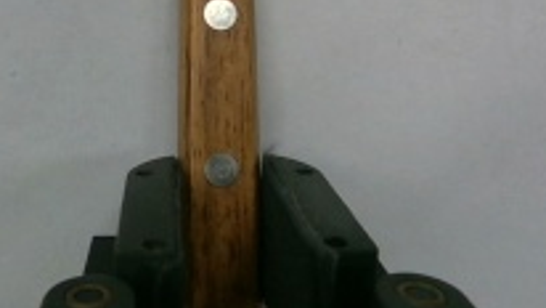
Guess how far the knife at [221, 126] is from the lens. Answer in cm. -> It's about 9.0 centimetres away.
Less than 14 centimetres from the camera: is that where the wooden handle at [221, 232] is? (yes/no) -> Yes
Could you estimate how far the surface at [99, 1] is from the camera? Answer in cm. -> Estimated at 10.8 centimetres.
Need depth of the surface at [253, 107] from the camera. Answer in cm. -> 9.1 centimetres, roughly.
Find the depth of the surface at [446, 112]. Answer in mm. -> The depth is 120 millimetres.
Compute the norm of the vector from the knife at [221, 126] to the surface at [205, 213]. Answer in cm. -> Around 1.4 centimetres.
